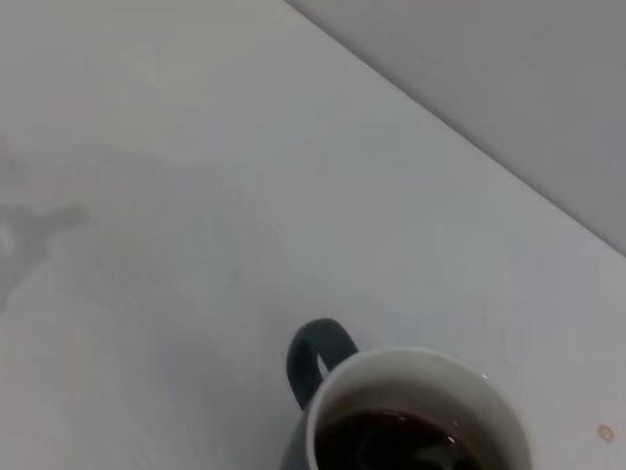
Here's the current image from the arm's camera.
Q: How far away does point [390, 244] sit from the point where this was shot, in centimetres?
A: ~41.2 cm.
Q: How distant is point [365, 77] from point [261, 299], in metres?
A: ~0.223 m.
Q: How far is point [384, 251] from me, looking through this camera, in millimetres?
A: ~407 mm.
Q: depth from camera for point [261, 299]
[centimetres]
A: ~37.4 cm.
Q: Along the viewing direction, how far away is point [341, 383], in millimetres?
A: ~257 mm.
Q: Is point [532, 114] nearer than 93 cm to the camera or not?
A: Yes.
